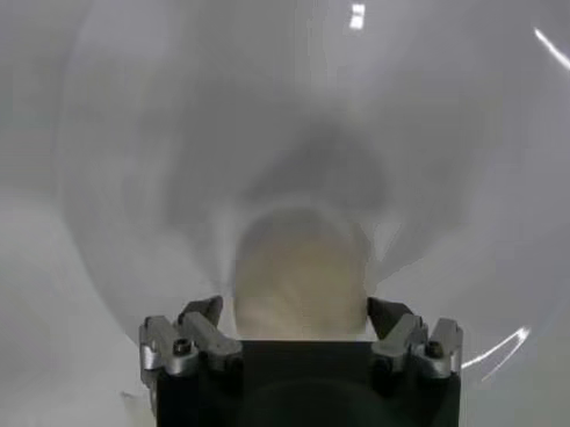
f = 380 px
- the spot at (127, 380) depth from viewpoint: 24 centimeters
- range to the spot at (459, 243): 25 centimeters
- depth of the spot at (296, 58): 23 centimeters
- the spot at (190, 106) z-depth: 23 centimeters
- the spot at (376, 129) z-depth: 24 centimeters
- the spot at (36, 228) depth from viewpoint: 23 centimeters
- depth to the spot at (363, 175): 24 centimeters
